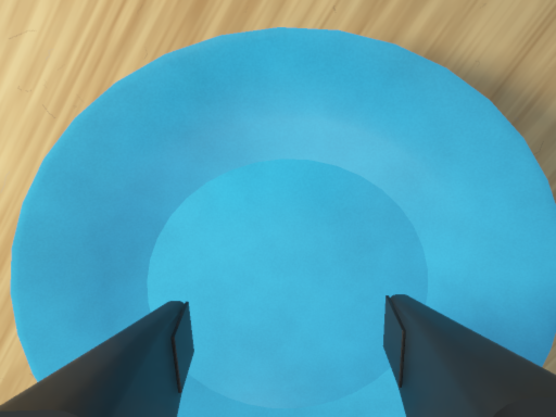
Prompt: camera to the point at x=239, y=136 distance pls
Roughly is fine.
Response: 157 millimetres.

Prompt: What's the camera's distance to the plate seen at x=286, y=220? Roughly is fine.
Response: 173 millimetres.

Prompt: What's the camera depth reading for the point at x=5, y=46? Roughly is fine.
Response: Depth: 154 millimetres.

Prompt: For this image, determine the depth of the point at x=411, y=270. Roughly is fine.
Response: It's roughly 181 millimetres from the lens.

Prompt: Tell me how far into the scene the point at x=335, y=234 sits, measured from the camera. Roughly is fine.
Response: About 175 millimetres.

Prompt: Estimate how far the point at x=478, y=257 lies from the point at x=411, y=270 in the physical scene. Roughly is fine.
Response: Approximately 27 millimetres.

